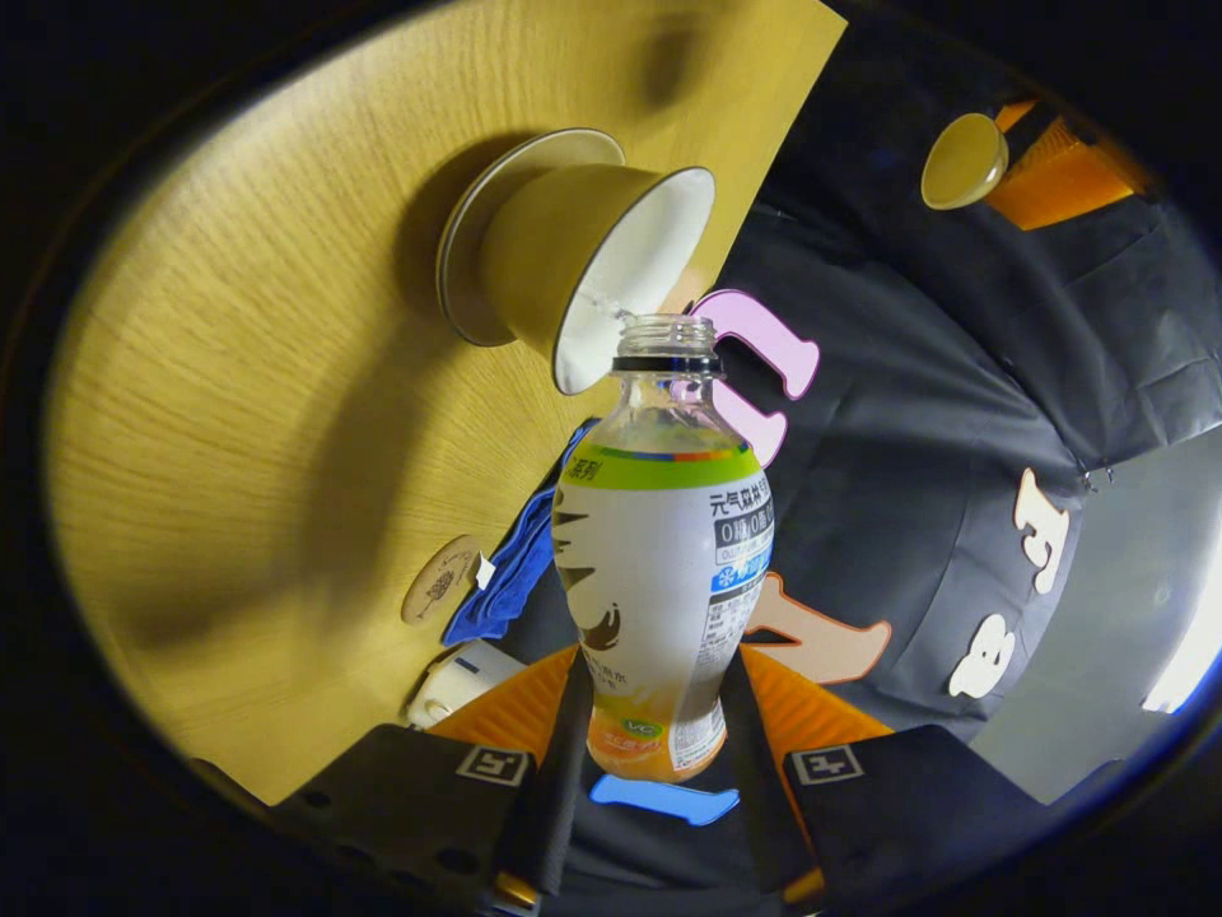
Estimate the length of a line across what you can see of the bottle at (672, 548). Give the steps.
Actual span ≈ 5.2 cm
Edges: (555, 548), (770, 548)
Span in the image = 770 - 555 = 215 px
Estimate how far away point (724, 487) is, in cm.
9.1
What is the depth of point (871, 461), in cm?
69.2
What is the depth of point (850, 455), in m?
0.695
